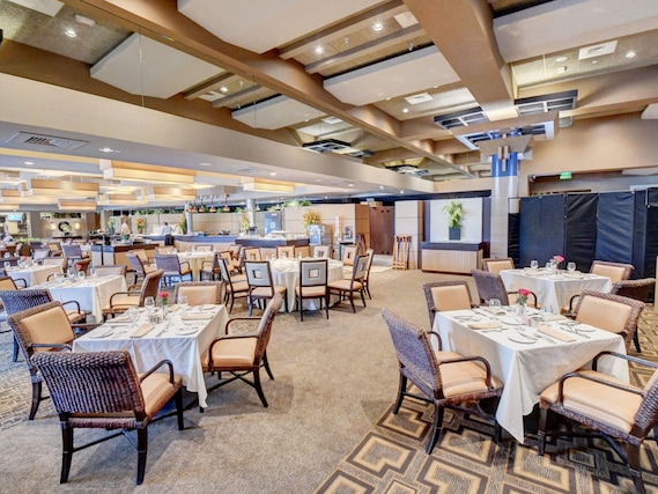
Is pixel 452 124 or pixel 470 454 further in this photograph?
pixel 452 124

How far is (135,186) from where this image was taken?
11979mm

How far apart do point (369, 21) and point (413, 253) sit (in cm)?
855

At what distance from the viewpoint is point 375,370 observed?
3.69 meters

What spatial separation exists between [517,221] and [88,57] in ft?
29.7

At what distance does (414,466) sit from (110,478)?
6.51ft

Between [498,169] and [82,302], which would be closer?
[82,302]

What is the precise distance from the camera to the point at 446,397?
2.34 meters

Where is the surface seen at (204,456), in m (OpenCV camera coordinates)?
(-0.88, 1.47, 2.38)

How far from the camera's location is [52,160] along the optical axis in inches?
237

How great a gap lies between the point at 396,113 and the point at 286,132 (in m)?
2.53

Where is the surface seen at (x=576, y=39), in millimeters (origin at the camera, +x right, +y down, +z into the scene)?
(2627, -2200, 3678)

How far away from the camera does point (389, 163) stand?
1182 centimetres

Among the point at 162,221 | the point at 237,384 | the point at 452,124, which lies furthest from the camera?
the point at 162,221

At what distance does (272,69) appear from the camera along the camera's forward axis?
4058 millimetres

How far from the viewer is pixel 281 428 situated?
2.70 meters

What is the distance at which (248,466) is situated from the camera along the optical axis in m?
2.28

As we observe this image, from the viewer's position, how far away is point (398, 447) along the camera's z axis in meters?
2.47

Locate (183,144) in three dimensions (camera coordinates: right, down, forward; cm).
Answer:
(-204, -144, 474)

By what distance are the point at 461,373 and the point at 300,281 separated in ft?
11.2

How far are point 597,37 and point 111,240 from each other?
13.6 metres

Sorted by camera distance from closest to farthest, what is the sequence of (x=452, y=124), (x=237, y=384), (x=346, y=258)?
(x=237, y=384), (x=452, y=124), (x=346, y=258)

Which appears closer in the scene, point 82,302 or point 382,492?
point 382,492
